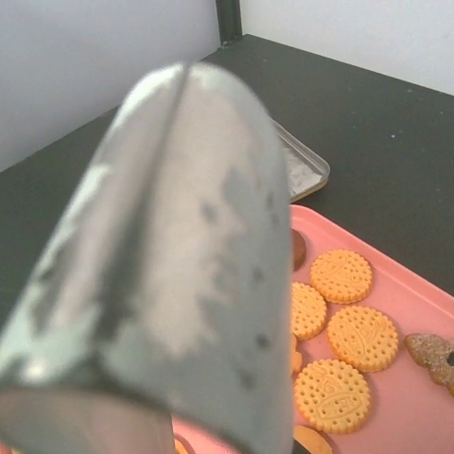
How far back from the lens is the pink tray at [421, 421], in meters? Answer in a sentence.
The distance from the camera to the pink tray at [421, 421] is 0.250 m.
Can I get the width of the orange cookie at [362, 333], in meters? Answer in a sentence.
The physical width of the orange cookie at [362, 333] comes out to 0.046 m.
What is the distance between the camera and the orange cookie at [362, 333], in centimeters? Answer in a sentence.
The z-distance from the camera to the orange cookie at [362, 333] is 28.4 cm.
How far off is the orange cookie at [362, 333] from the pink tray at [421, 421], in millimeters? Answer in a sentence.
The orange cookie at [362, 333] lies at a distance from the pink tray at [421, 421] of about 62 mm.
